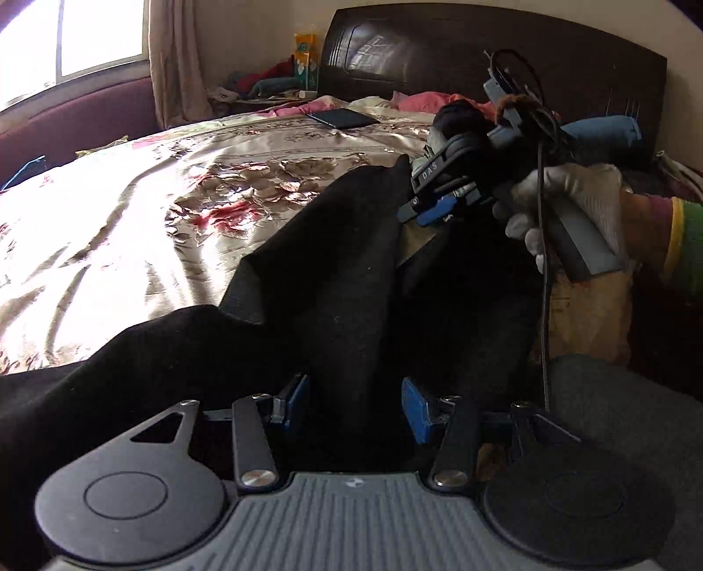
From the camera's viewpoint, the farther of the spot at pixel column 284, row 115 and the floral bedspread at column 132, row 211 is the spot at pixel column 284, row 115.
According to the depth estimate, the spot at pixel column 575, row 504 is 45 mm from the camera.
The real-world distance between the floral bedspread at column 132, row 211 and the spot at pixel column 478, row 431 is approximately 509 mm.
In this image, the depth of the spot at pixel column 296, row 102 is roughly 1285 mm.
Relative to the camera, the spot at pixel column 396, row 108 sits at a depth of 1002 mm.
